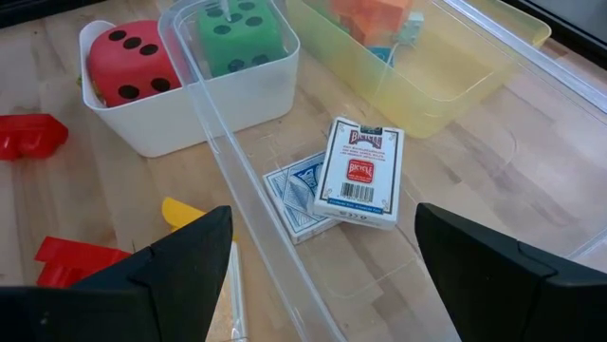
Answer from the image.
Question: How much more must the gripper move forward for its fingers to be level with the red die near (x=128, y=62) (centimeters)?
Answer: 19.5

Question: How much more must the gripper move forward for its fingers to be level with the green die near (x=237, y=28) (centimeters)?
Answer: 23.3

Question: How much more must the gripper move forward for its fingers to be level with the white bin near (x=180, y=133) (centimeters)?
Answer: 20.0

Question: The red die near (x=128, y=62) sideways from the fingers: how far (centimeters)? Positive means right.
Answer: -16.7

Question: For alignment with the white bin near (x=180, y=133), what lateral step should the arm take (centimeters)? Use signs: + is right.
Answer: -13.1

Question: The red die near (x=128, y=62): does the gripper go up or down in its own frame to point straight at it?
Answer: up

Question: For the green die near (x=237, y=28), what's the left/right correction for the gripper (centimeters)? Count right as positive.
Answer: -7.4

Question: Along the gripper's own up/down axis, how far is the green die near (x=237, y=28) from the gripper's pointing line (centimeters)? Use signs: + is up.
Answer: 8.0

